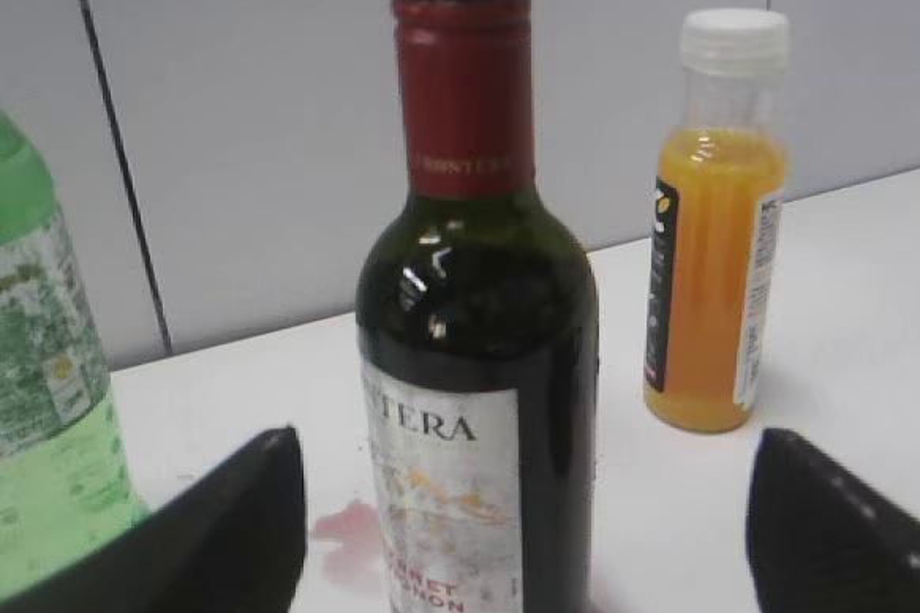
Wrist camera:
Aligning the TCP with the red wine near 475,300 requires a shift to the left.
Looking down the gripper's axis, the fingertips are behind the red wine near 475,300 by 0.07 metres.
